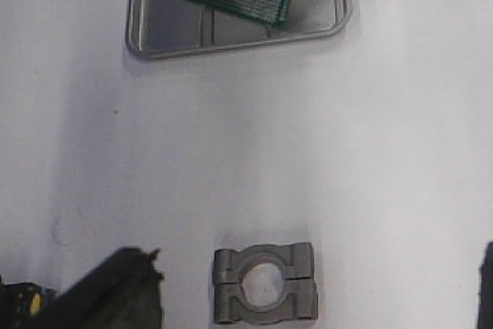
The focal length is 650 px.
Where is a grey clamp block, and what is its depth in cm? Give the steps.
Location: (297, 303)
Opposite edges: (214, 287), (314, 281)
Span in pixels = sqrt((314 - 214)^2 + (287 - 281)^2) = 100 px
Actual span: about 5.1 cm
Depth = focal length * actual span / span in pixels = 650 * 5.1 / 100 = 33.1 cm
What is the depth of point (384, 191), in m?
0.354
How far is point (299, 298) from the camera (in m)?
0.324
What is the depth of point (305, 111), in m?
0.382
